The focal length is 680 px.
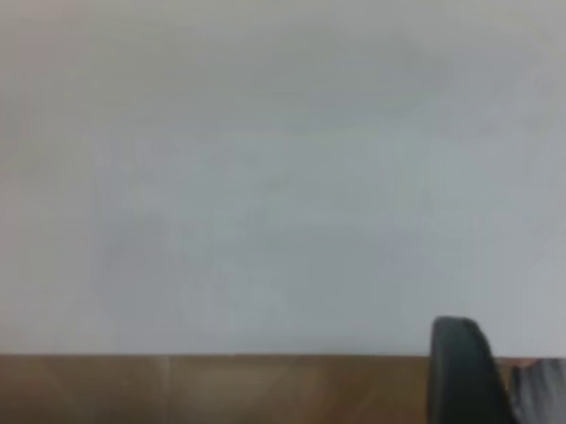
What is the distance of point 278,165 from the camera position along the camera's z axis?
1.341 feet

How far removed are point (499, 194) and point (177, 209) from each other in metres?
0.192

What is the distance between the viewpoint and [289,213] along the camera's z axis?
404 mm

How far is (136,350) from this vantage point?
1.272 feet

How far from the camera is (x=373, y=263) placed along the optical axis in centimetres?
39.9

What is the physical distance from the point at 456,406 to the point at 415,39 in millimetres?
362

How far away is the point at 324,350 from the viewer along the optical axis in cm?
39.1

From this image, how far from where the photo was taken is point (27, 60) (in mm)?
416

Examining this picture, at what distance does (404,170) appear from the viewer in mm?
410

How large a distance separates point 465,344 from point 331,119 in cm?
31.3

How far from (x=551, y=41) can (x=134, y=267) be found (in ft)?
0.954

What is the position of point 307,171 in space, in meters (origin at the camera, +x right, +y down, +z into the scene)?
(0.015, -0.024, 0.408)

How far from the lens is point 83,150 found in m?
0.407

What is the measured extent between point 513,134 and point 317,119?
120mm

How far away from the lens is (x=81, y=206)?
401 millimetres

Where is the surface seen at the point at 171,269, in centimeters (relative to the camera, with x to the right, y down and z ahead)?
(-6.4, 3.3, 39.6)

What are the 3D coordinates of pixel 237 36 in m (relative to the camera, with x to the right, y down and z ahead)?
(-0.028, -0.109, 0.423)

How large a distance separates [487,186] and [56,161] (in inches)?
10.07
